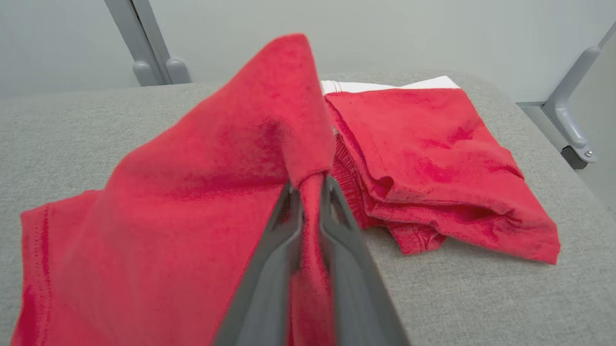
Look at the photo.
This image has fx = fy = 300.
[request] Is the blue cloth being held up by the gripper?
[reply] The cloth held by the gripper is red, not blue.
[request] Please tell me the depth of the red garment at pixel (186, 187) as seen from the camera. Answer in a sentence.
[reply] I'd say 14.0 cm.
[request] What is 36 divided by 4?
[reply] 36 divided by 4 is 9.
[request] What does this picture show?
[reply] A gripper is lifting a piece of fabric above a flat surface, with more folded fabric lying just behind it.
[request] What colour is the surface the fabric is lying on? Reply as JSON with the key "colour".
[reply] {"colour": "grey"}
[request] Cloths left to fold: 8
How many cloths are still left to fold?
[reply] 8 cloths
